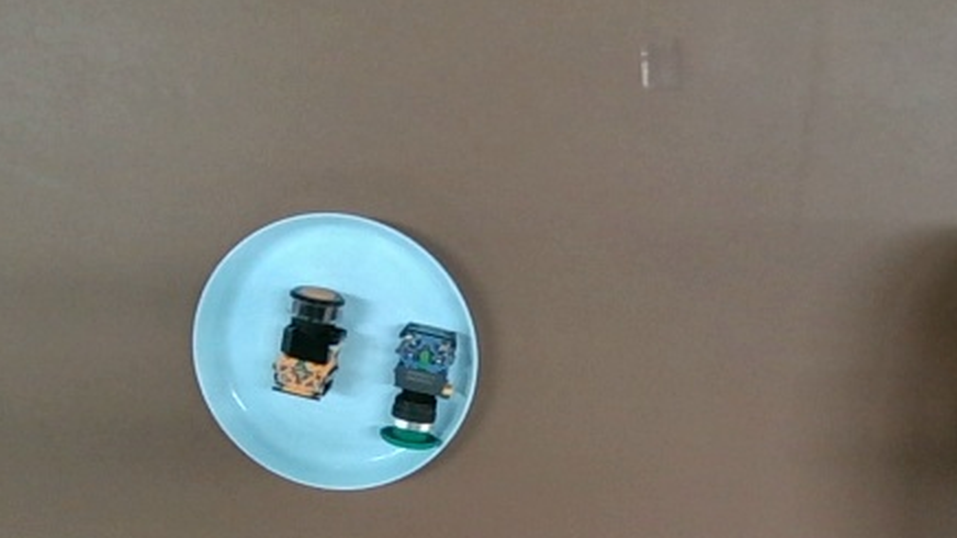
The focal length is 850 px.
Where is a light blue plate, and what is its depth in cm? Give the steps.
Location: (312, 442)
Endpoints: (194, 351), (477, 351)
Apparent size = 477 - 194 = 283 px
True size ≈ 18.5 cm
Depth = focal length × true size / apparent size = 850 × 18.5 / 283 = 55.6 cm
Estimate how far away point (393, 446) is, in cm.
58.5
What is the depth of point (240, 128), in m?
0.53
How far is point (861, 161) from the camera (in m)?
0.54
